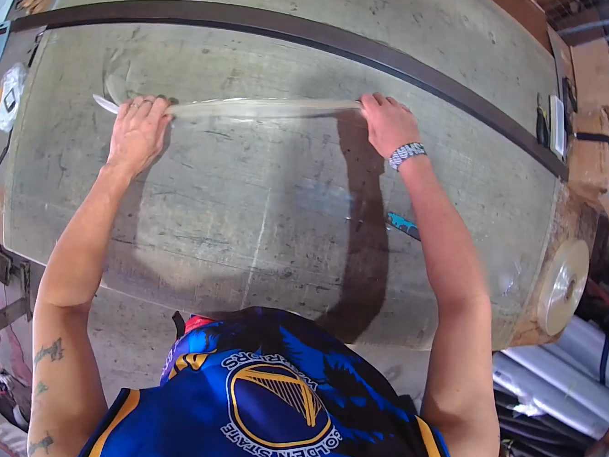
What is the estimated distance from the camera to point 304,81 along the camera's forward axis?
1.513ft

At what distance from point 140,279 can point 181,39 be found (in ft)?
1.565

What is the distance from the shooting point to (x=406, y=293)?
1.895 ft

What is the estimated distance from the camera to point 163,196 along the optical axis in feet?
1.498

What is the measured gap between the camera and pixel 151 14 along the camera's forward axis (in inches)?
14.97

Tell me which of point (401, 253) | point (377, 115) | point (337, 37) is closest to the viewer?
point (377, 115)

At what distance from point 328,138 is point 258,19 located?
275mm

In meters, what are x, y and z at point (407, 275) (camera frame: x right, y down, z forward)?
(0.221, 0.098, 0.570)

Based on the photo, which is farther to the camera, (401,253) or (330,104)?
(401,253)

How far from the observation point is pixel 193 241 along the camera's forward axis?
480mm

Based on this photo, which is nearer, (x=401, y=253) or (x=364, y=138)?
(x=364, y=138)

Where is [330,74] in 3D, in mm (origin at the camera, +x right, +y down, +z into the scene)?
(56, -281, 464)

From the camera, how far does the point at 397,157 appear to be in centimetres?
40.7

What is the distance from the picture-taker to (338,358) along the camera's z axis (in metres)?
0.305

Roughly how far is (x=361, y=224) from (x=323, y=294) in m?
0.153

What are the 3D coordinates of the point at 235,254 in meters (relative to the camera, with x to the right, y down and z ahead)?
(-0.125, 0.047, 0.499)

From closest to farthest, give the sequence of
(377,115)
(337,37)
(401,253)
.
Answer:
(377,115)
(337,37)
(401,253)

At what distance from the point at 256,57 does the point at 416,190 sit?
0.358 m

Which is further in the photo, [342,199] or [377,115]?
[342,199]

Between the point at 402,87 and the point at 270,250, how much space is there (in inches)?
16.30

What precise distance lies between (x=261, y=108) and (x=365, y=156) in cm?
20.6

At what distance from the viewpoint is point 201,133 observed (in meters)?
0.449

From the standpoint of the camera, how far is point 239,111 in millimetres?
452
